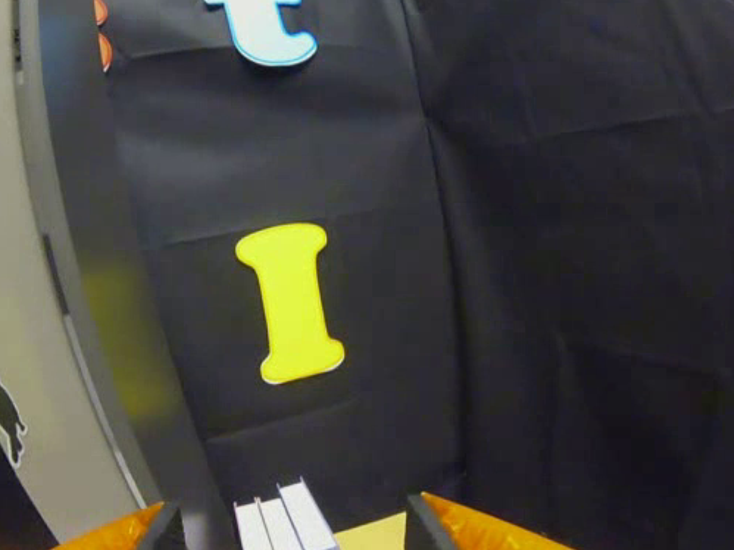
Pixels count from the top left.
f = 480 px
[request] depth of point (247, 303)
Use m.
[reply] about 0.806m
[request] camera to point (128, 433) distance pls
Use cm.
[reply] about 28.3cm
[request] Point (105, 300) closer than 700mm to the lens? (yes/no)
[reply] yes
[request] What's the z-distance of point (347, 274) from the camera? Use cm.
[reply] about 87.5cm
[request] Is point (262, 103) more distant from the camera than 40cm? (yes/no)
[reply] yes
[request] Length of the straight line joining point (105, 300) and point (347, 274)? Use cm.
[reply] about 58.5cm
